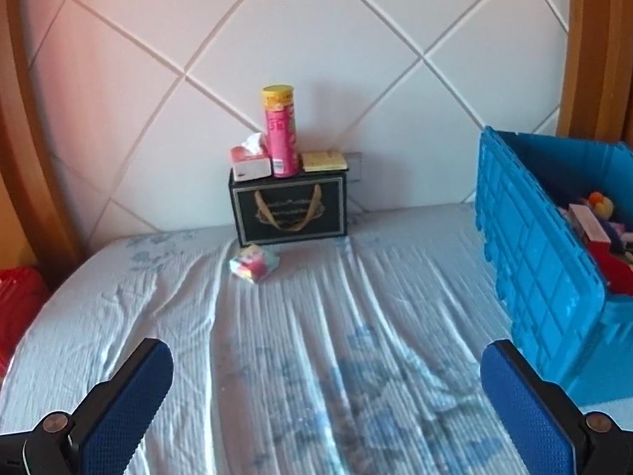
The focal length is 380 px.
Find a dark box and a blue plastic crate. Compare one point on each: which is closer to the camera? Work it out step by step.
Dark box: at (296, 207), depth ≈ 91.2 cm
Blue plastic crate: at (603, 344), depth ≈ 37.0 cm
Comparison: 37.0 < 91.2
Closer to the camera: blue plastic crate
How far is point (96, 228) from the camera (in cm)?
100.9
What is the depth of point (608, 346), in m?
0.370
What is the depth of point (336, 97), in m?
0.904
